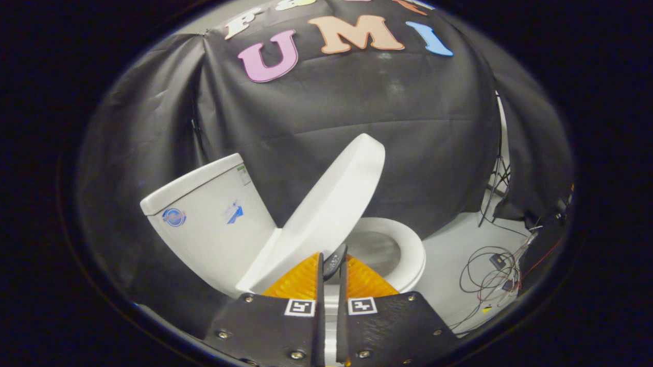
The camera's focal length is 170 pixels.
how far is the floor at x=450, y=257 from the tank at x=208, y=220 in real life
Give it in inches. Leave out the unit.
35.6
Which one is closer to the lens, the floor at x=450, y=257 or the surface at x=279, y=285, in this image?
surface at x=279, y=285
I want to know how far the tank at x=208, y=220 is from the camera. Give it in inches. Leave out the unit.
12.7
What's the distance from my viewpoint to the surface at x=211, y=273? Give it in inches. Leave out the unit.
10.8
How far is the surface at x=234, y=245 from me, looking through this camera? Give it in inches. Leave out the unit.
14.8
Find the depth of the surface at x=243, y=303. Give it in inches. Leave out the unit.
2.2
Please report the distance between the lens and the surface at x=226, y=143. Give it in inches. Leave out the unit.
25.6
